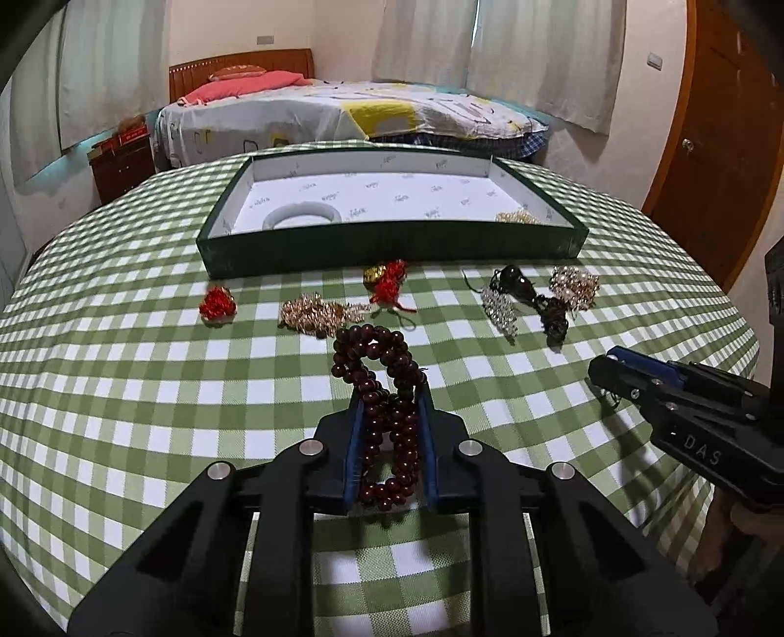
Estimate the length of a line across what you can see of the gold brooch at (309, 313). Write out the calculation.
Physical span ≈ 4.7 cm
Edge pixels: (280, 307), (355, 323)
Span in the image = √((355 - 280)² + (323 - 307)²) = 77 px
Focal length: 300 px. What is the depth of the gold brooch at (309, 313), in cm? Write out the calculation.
Distance from the camera = focal length · physical span / span in the image = 300 · 4.7 / 77 = 18.3 cm
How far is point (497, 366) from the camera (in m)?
0.162
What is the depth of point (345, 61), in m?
1.882
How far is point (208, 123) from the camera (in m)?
0.864
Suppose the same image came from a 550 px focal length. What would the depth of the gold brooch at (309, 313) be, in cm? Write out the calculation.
Distance from the camera = focal length · physical span / span in the image = 550 · 4.7 / 77 = 33.6 cm
